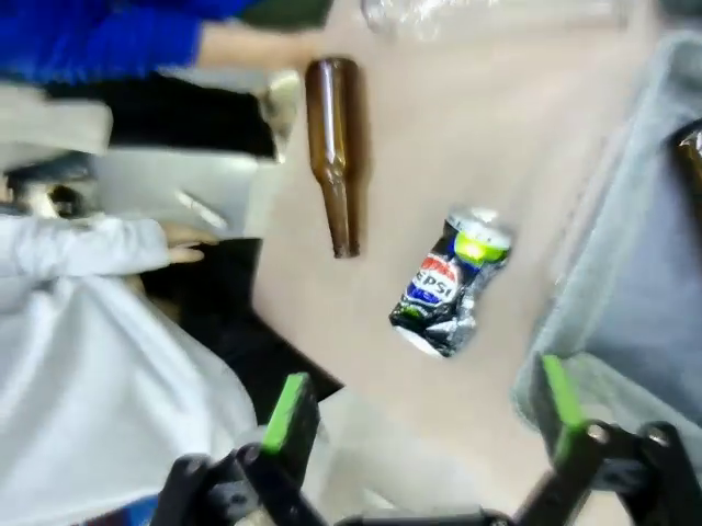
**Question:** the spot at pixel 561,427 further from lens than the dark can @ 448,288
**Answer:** Nope

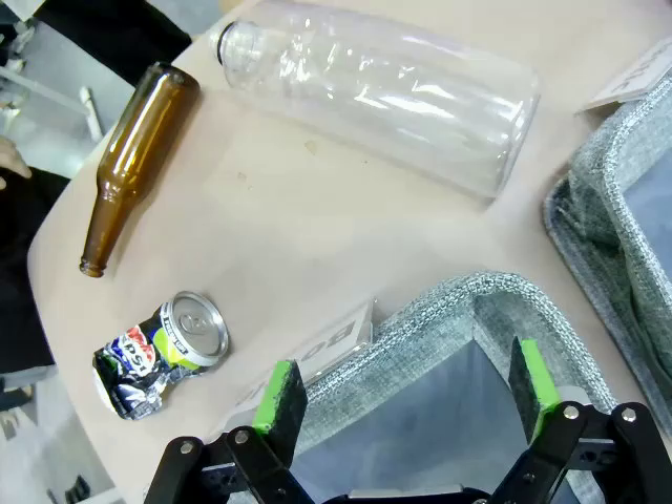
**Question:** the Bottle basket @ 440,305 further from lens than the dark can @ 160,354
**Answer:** Nope

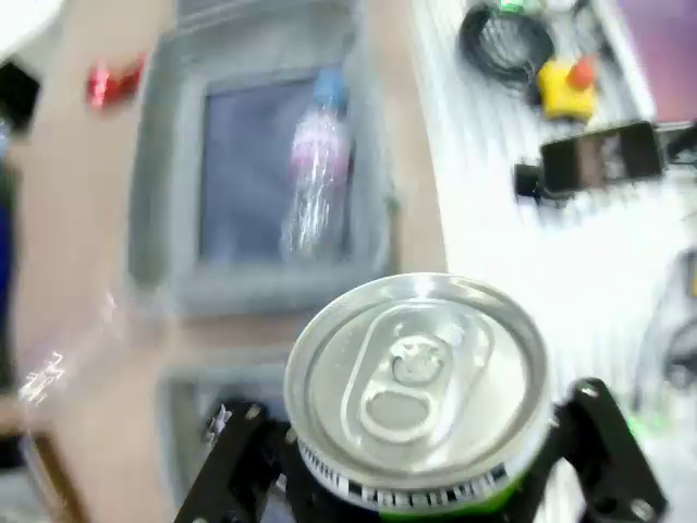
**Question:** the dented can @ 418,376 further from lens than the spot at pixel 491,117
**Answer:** Nope

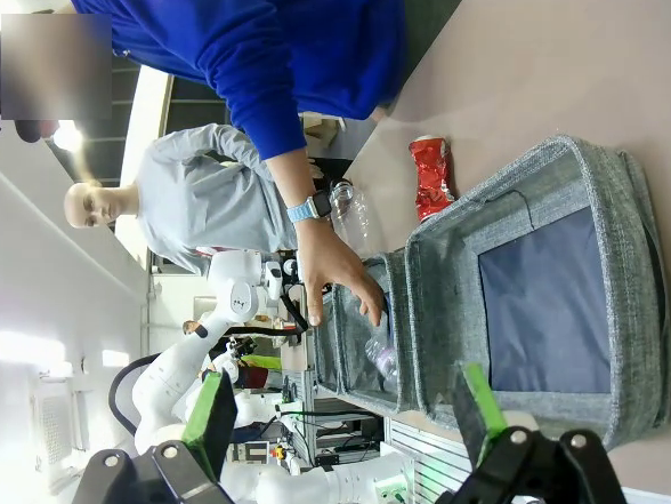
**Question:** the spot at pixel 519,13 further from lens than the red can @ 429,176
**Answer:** Nope

